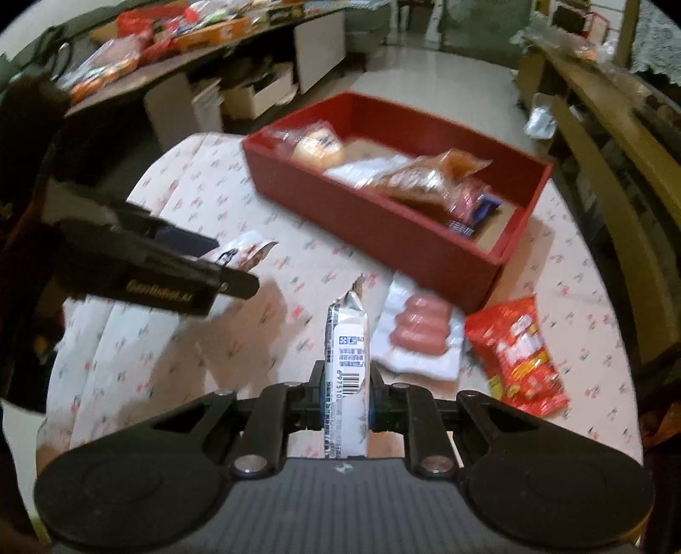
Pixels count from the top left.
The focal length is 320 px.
From the camera, how far is the pouch near (244, 253)? ~0.216m.
in the picture how much farther away point (499, 253) is than the red crisp bag near (519, 353) ~0.063m.
From the camera, how far is the barcode near (351, 384)? ~0.101m.
How much is the distance from the barcode near (351, 384) to the pouch near (244, 253)? ~0.148m.
